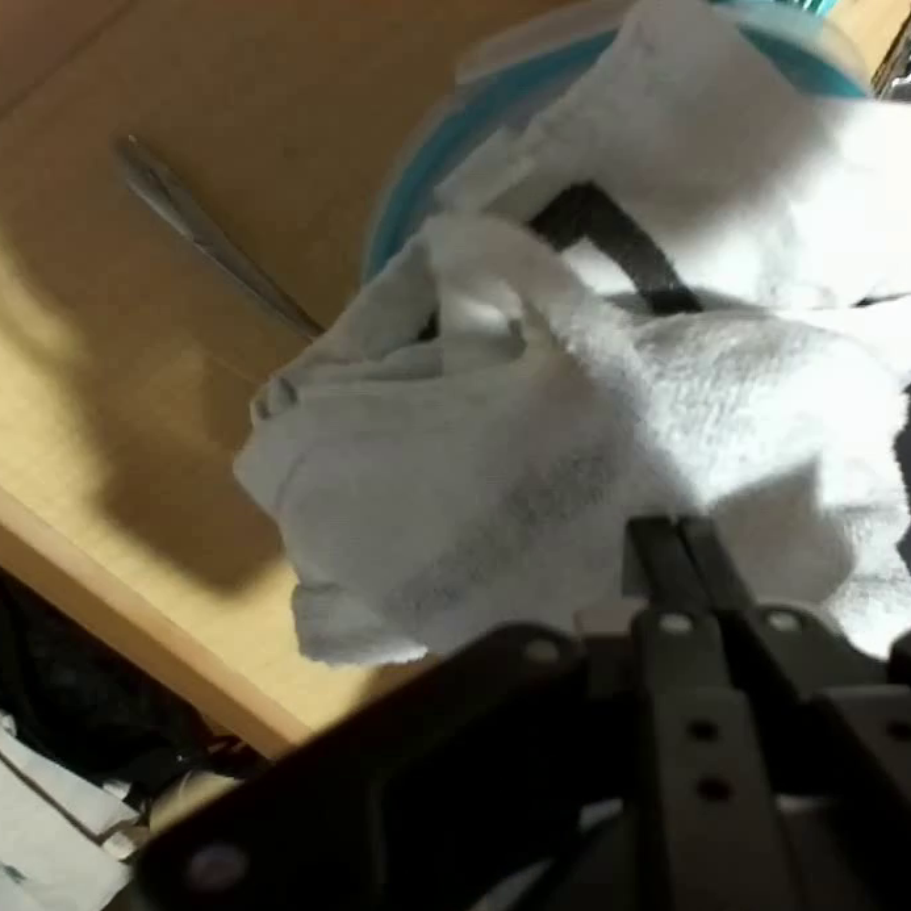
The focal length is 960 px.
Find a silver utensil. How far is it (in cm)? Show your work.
Location: (212, 237)
Endpoints: (114, 141), (291, 326)
Size in pixels = sqrt((291 - 114)^2 + (326 - 141)^2) = 256 px
Actual size ≈ 8.6 cm
Depth = focal length * actual size / size in pixels = 960 * 8.6 / 256 = 32.2 cm
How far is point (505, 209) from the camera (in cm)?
25.1
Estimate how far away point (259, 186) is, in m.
0.335
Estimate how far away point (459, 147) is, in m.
0.257
